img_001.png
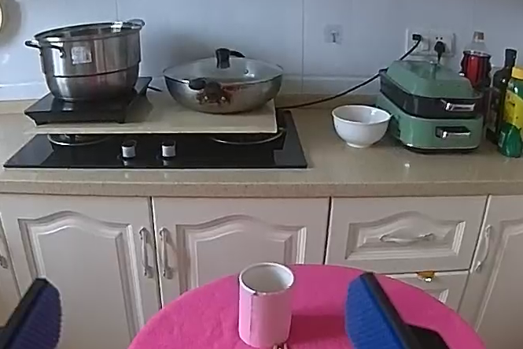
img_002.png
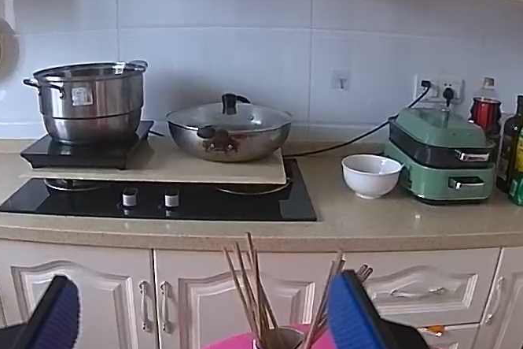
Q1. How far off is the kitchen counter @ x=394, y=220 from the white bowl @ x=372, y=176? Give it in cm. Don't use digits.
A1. Twelve centimetres.

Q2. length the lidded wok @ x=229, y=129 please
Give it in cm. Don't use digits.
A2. Thirty centimetres.

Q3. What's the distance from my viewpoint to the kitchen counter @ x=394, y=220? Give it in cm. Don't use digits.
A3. One hundred five centimetres.

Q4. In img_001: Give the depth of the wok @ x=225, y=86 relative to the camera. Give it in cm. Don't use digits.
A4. One hundred fifteen centimetres.

